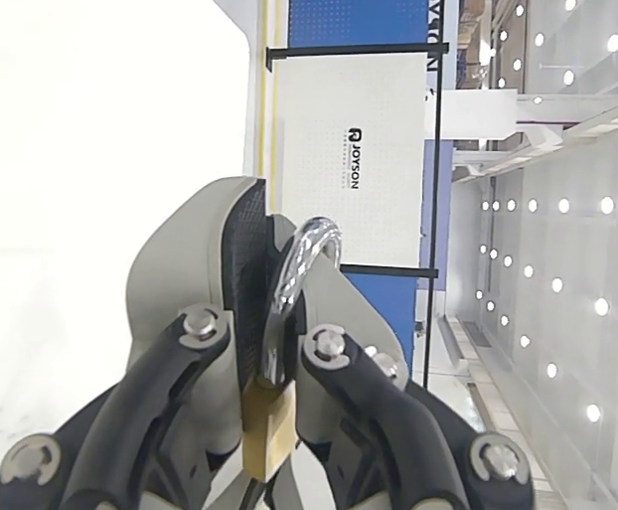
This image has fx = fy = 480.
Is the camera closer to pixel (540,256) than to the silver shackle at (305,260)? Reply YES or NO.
NO
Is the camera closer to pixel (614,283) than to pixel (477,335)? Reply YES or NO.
YES
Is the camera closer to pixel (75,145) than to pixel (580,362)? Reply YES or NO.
YES
